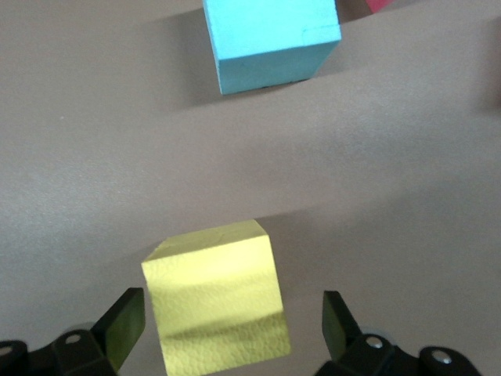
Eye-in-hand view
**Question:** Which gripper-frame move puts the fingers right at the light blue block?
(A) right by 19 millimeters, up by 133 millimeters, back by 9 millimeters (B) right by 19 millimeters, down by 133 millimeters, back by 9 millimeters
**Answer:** (A)

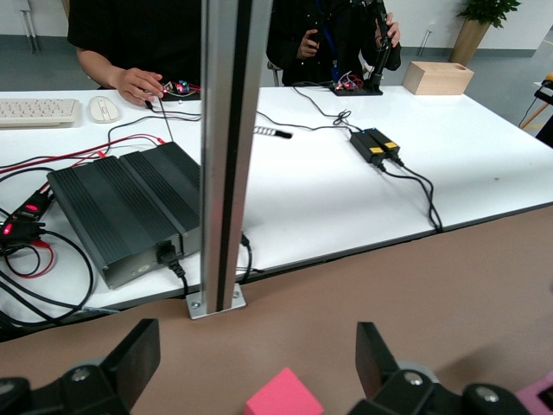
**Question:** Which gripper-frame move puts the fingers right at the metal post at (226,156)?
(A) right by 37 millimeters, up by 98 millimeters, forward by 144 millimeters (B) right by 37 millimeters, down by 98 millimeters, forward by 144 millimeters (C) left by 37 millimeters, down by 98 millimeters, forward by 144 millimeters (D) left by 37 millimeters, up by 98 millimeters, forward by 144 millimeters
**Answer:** (D)

